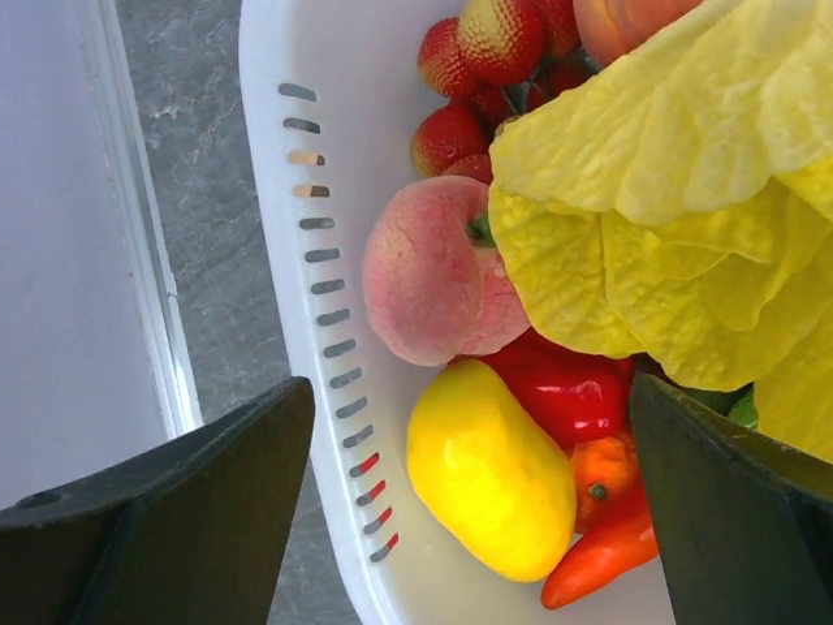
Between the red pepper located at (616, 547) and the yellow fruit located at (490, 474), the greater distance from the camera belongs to the red pepper.
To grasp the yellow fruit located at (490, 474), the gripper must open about 6 cm.
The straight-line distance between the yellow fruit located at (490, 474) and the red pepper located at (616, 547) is 8 cm.
